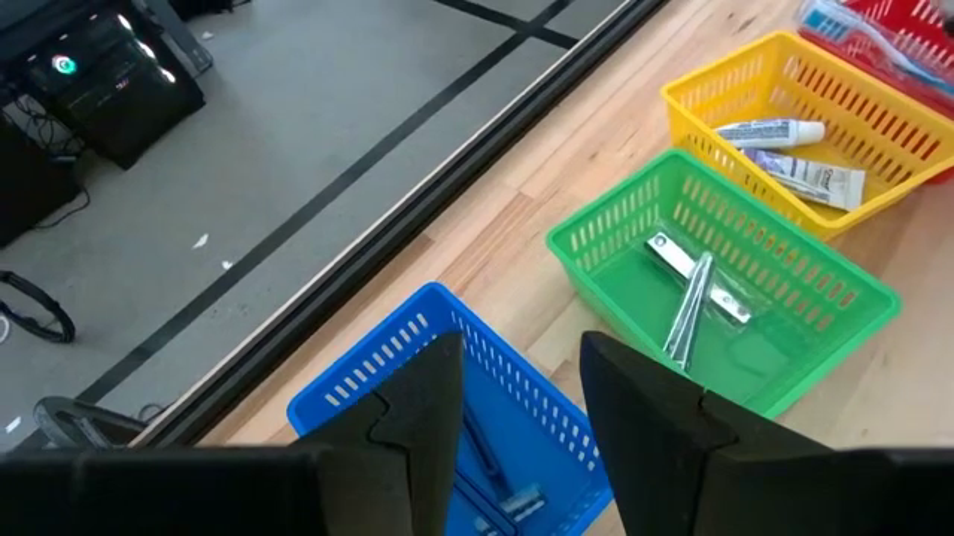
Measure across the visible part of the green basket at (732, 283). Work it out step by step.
Real size ≈ 15.2 cm
Edge pixels: (589, 202), (834, 365)
Size in the image = sqrt((834 - 589)^2 + (365 - 202)^2) = 294 px
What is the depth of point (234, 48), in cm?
226.7
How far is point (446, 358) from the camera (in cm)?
9.0
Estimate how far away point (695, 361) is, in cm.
29.2
